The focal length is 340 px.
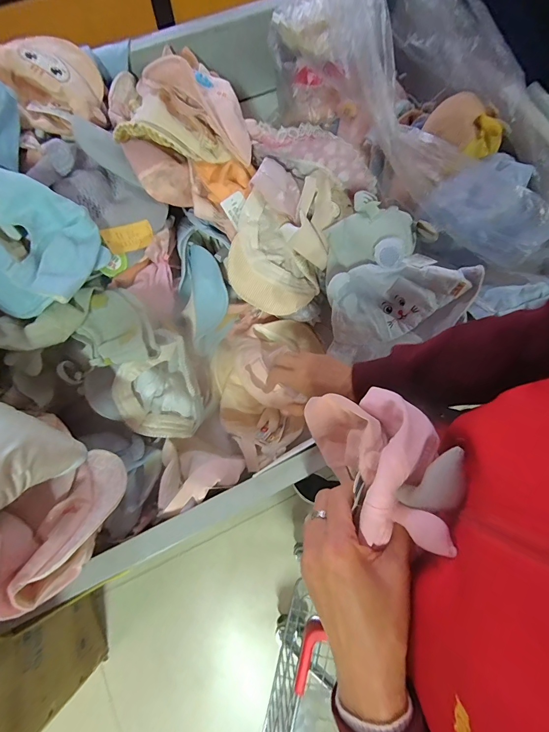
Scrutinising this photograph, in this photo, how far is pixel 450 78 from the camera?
0.634 meters

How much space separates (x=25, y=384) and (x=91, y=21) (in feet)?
6.745

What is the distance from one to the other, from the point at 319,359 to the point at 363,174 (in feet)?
1.139

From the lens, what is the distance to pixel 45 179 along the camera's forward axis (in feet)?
1.496

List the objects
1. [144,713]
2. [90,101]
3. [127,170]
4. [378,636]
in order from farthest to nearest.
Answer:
[144,713]
[90,101]
[127,170]
[378,636]

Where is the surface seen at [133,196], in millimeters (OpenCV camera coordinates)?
(-206, -248, 503)

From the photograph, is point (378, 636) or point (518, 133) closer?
point (378, 636)

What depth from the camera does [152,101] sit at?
1.553 feet

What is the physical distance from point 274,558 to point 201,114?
1.205 m

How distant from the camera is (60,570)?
331 millimetres

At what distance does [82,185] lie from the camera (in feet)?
1.513

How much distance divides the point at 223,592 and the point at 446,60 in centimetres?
149.8

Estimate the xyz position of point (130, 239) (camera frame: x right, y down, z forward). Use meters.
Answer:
(-0.208, -0.181, 0.495)

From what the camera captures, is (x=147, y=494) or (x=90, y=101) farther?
(x=90, y=101)

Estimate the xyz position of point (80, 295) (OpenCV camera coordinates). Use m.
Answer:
(-0.258, -0.094, 0.459)

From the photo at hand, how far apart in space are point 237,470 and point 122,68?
742 mm

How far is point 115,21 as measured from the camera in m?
1.619

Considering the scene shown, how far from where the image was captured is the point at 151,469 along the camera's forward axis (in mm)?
527

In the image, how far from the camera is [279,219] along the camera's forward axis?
1.767 ft

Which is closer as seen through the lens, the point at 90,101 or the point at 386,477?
the point at 386,477

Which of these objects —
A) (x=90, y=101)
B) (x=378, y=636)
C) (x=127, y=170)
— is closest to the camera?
(x=378, y=636)

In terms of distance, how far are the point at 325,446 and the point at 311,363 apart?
0.442 ft

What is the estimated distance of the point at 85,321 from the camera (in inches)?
18.07
